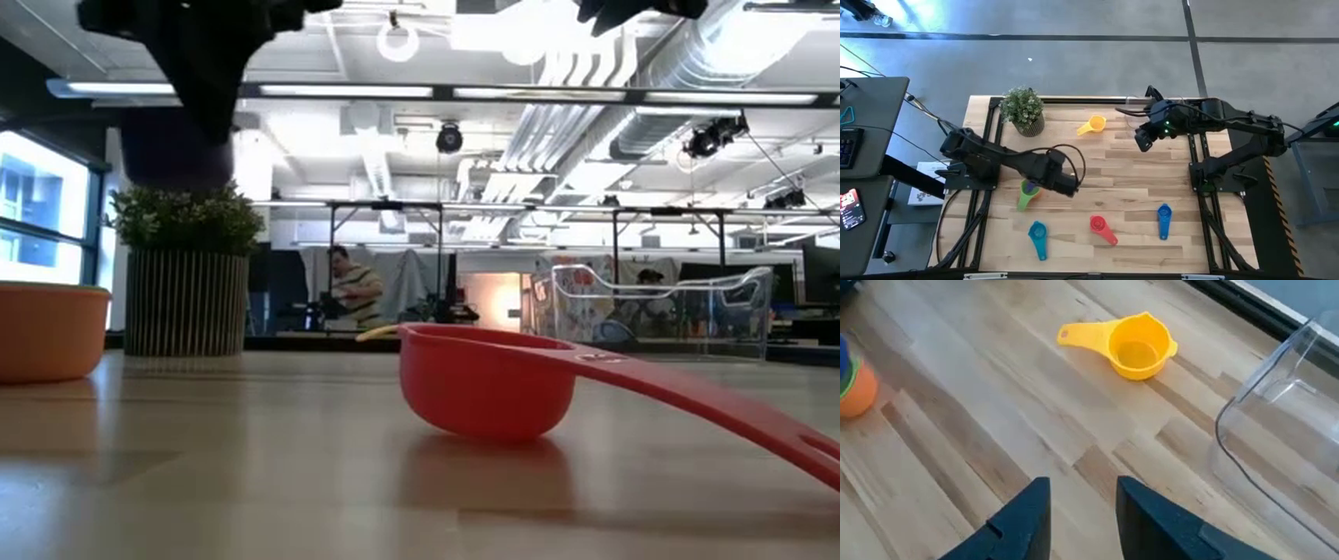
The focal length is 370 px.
the basket at (x=1299, y=438) depth (cm) ... 41.1
the spot at pixel (x=873, y=306) z-depth (cm) ... 54.1
the spot at pixel (x=1215, y=305) depth (cm) ... 47.6
the orange cup at (x=856, y=394) z-depth (cm) ... 44.0
the spot at pixel (x=1009, y=360) camera depth (cm) ... 48.2
Euclidean the orange cup at (x=856, y=394)–the basket at (x=1299, y=438) (cm) ... 52.5
the spot at pixel (x=1295, y=519) z-depth (cm) ... 38.4
viewer distance to the spot at pixel (x=1255, y=342) (cm) ... 45.3
